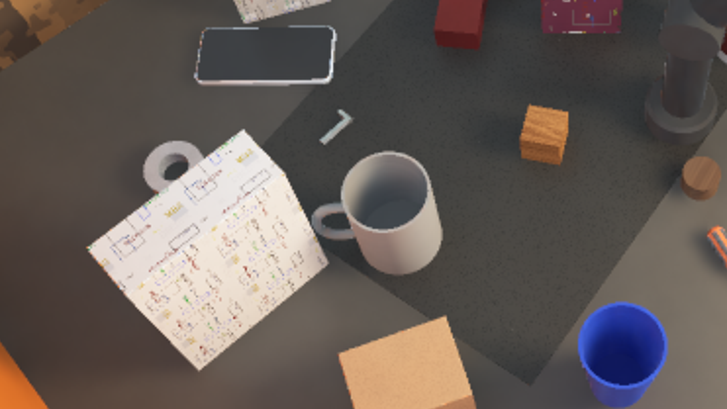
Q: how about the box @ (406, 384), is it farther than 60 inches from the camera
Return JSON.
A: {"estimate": false}
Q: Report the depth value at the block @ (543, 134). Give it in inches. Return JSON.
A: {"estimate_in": 46.3}
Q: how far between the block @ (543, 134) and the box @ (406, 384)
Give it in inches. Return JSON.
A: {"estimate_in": 11.6}
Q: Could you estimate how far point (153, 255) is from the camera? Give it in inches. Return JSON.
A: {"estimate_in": 39.4}
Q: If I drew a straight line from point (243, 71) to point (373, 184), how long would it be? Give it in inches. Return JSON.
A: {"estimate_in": 9.1}
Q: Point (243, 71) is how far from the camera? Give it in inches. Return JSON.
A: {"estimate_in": 51.3}
